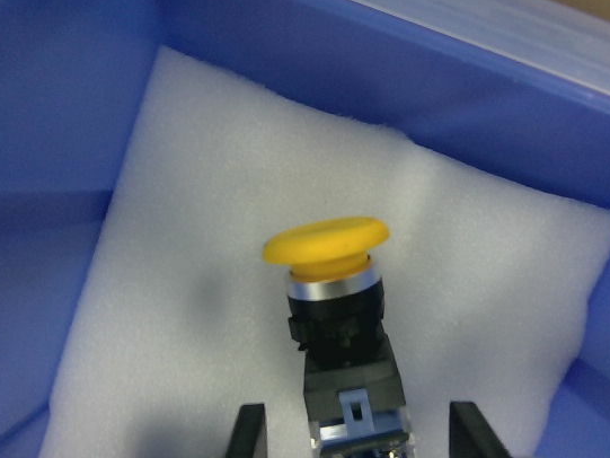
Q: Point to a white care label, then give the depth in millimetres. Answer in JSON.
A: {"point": null, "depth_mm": null}
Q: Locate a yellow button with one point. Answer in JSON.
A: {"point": [334, 297]}
